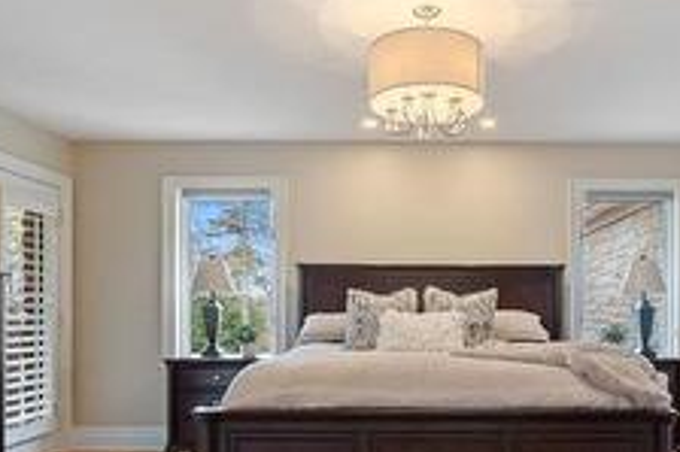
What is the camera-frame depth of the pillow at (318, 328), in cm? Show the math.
Edge pixels: (299, 329), (346, 329)
Physical size across the line of sight ≈ 32.6 cm
Size in the image = 346 − 299 = 47 px
Focal length ≈ 760 px
Depth = focal length × physical size / size in the image = 760 × 32.6 / 47 = 527.1 cm
